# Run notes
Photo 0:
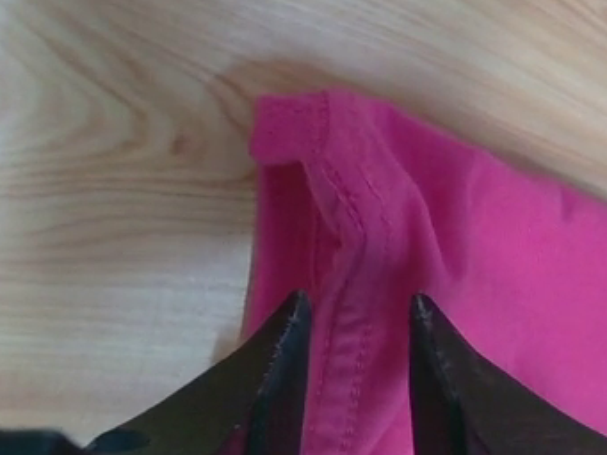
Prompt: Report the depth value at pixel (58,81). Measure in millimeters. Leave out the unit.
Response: 136

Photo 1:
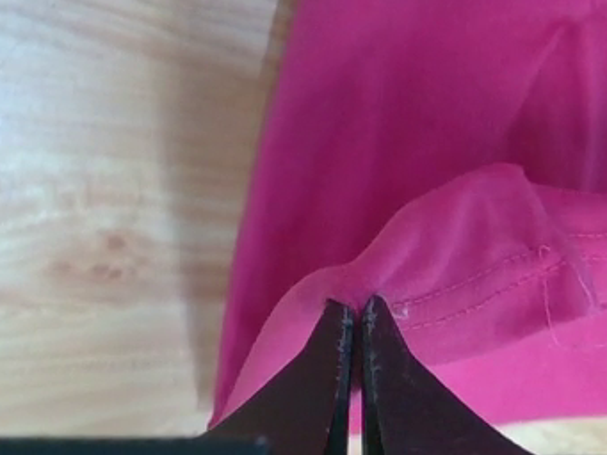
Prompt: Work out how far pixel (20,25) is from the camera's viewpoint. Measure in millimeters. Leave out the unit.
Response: 205

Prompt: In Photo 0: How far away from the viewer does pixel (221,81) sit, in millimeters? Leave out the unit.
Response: 147

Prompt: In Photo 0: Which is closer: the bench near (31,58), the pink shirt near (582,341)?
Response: bench

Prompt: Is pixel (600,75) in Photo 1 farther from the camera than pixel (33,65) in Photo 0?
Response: yes

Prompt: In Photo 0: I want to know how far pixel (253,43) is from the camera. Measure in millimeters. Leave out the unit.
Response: 145

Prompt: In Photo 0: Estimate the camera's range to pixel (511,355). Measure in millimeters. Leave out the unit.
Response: 207

